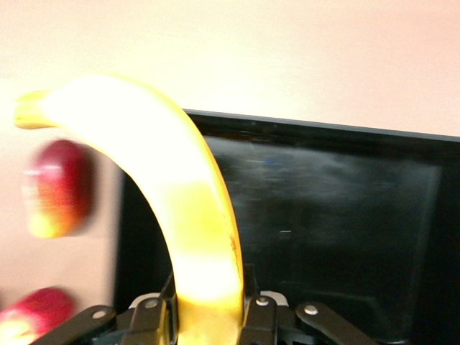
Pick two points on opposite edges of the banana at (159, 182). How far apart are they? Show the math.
True size ≈ 10.3 cm
Edge pixels: (66, 84), (242, 268)
Size in the image = √((242 - 66)² + (268 - 84)²) = 255 px
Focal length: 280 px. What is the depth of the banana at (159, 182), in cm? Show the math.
Depth = focal length × true size / size in the image = 280 × 10.3 / 255 = 11.3 cm
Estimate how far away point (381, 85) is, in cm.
29.8
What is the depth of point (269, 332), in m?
0.091
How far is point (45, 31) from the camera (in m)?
0.342
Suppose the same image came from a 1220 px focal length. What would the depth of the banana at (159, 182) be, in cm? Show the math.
Depth = focal length × true size / size in the image = 1220 × 10.3 / 255 = 49.3 cm
